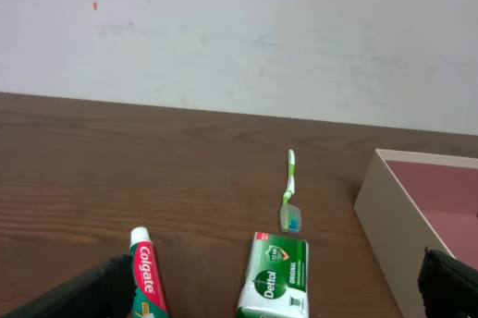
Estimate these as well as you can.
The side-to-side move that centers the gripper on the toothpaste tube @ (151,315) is 9.2cm left.
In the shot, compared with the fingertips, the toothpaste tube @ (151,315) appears lower.
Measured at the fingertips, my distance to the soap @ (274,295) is 16.6cm.
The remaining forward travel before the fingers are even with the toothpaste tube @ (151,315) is 8.2cm.
